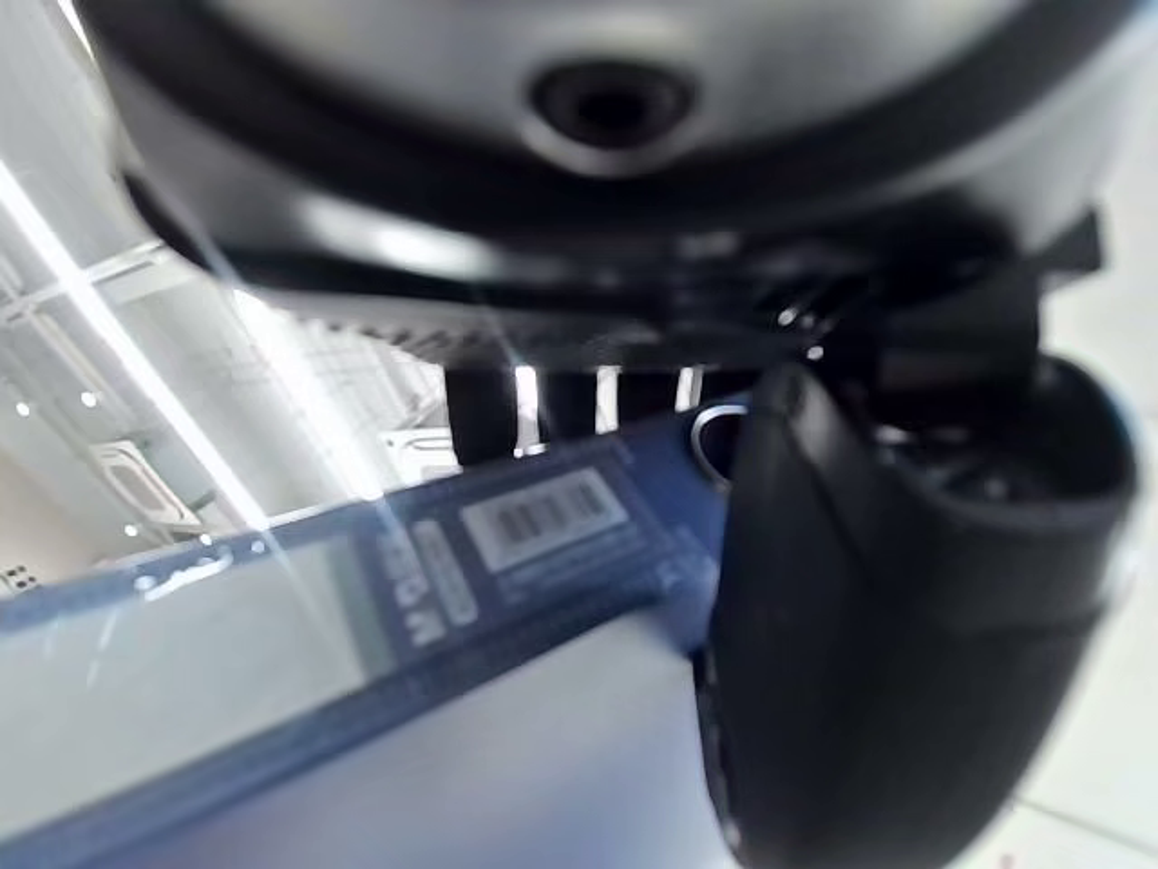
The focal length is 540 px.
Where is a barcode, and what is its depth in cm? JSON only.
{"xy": [520, 525], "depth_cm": 8.2}
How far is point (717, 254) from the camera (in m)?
0.047
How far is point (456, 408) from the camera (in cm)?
9.5
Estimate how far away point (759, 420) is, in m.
0.057
